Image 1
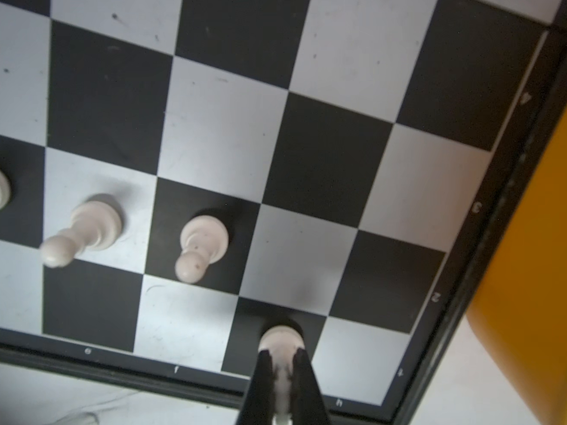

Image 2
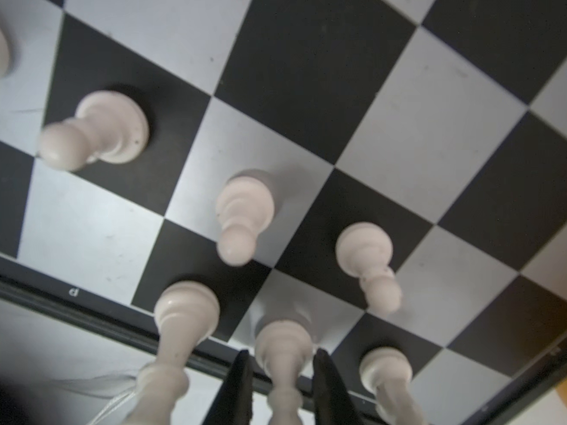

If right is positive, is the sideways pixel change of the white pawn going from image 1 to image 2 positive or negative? negative
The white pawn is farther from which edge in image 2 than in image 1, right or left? right
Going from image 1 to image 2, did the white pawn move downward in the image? no
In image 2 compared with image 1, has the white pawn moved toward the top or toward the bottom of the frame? toward the top
